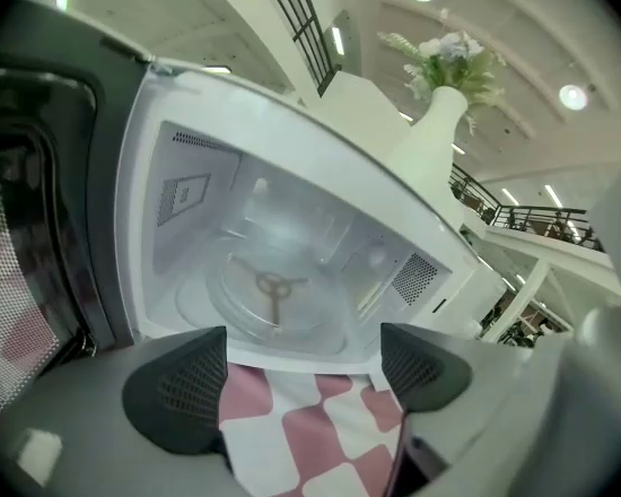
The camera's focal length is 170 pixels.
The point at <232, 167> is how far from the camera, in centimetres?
27.7 cm
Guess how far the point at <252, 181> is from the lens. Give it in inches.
12.7 in
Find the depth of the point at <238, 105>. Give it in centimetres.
6.8 cm
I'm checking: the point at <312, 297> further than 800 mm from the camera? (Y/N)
N
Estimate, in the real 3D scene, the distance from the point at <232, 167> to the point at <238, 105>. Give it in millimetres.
246 mm
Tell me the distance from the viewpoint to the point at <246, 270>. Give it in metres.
0.289 m
